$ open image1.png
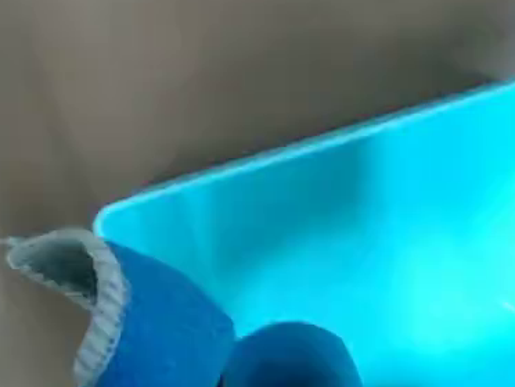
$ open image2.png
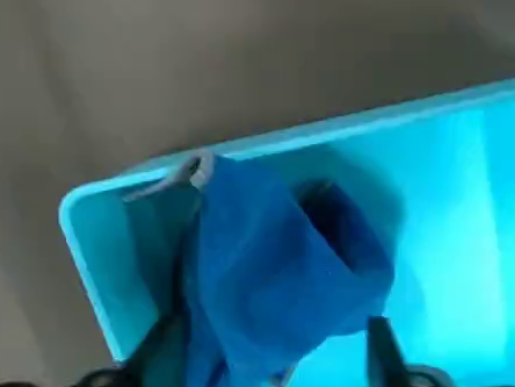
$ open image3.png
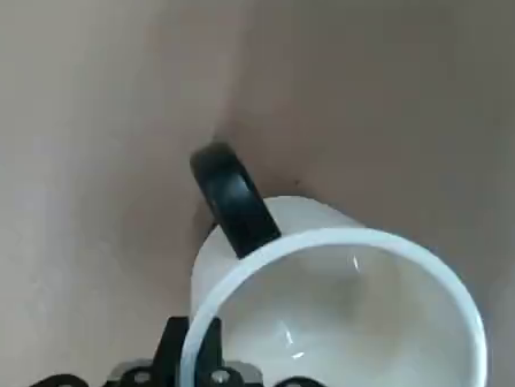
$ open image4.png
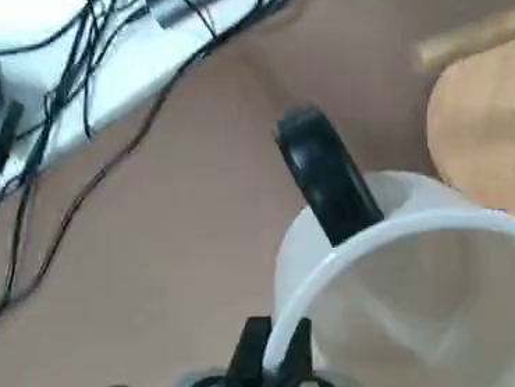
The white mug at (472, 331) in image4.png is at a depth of nineteen centimetres.
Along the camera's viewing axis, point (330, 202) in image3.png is twenty-two centimetres out.
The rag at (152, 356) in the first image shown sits eleven centimetres from the camera.
